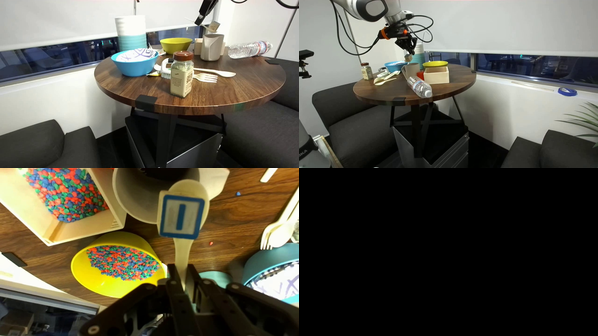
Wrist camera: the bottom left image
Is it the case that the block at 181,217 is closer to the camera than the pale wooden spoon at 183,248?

Yes

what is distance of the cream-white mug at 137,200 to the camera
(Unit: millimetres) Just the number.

189

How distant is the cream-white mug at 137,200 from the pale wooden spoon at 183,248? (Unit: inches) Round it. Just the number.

3

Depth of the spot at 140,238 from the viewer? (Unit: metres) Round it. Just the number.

0.31

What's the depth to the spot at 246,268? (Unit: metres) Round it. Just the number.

0.36

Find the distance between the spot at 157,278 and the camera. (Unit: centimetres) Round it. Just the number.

35

